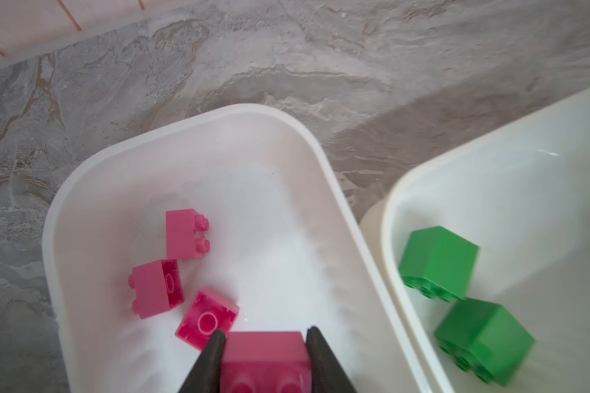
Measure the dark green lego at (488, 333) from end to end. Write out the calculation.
Real size: about 5.0 cm
Opposite edges: (462, 369), (506, 310)
Size in the image = sqrt((506 - 462)^2 + (369 - 310)^2) = 74 px
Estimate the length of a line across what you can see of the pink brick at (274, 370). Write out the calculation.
Real size: about 2.9 cm
Opposite edges: (221, 370), (310, 370)
Size in the image = 310 - 221 = 89 px
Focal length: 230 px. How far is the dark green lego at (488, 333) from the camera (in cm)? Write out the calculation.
Distance = focal length * real size / size in the image = 230 * 5.0 / 74 = 15.5 cm
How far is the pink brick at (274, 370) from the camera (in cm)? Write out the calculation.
Distance = focal length * real size / size in the image = 230 * 2.9 / 89 = 7.5 cm
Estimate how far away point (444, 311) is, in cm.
18.9
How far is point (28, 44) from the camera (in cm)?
24.0
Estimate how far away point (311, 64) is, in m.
0.230
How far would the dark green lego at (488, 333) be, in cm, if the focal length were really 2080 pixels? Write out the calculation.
Distance = focal length * real size / size in the image = 2080 * 5.0 / 74 = 140.5 cm
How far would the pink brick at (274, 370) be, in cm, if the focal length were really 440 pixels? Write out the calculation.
Distance = focal length * real size / size in the image = 440 * 2.9 / 89 = 14.3 cm
